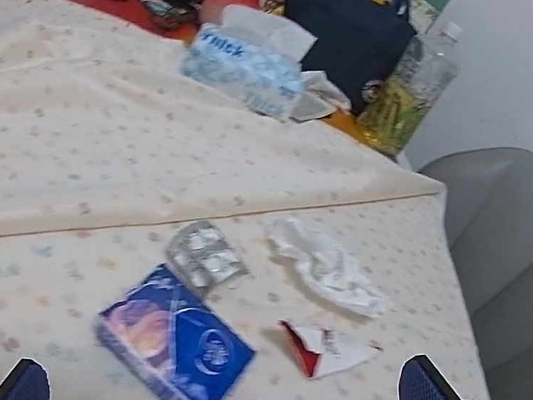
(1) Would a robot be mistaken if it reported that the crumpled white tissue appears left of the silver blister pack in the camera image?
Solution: yes
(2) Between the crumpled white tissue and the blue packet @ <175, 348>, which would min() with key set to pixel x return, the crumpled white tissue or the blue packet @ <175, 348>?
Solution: the blue packet
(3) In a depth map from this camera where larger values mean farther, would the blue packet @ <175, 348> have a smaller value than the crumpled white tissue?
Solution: yes
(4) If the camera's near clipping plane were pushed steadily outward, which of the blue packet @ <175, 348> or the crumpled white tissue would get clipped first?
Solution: the blue packet
